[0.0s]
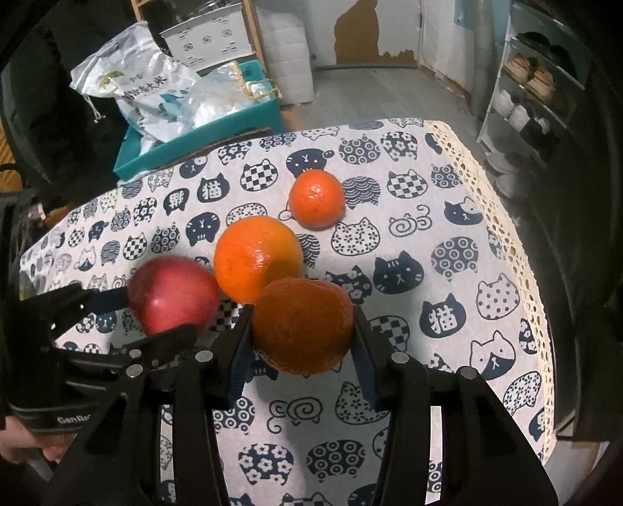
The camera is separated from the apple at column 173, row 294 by 14 centimetres.
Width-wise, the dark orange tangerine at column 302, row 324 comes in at 4 centimetres.
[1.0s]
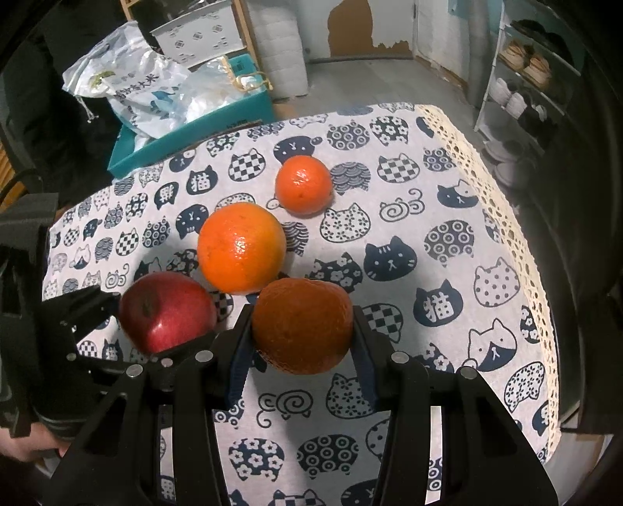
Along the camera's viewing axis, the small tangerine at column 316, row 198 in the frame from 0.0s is 18 centimetres out.
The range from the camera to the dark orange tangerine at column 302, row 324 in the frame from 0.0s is 9 centimetres.
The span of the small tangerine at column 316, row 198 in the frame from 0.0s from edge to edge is 5 centimetres.
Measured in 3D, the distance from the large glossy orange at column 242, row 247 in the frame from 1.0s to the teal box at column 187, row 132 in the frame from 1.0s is 33 centimetres.
